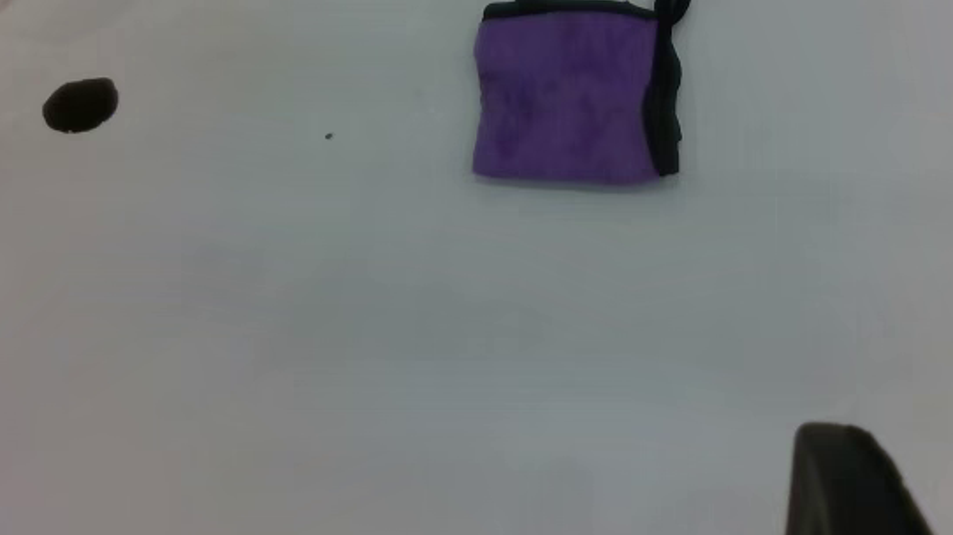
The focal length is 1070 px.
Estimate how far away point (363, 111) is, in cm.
60.2
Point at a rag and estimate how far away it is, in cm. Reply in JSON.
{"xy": [572, 92], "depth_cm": 58.3}
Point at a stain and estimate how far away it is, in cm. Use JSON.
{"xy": [80, 106], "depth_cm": 62.3}
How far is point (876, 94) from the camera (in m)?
0.576
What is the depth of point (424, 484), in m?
0.487
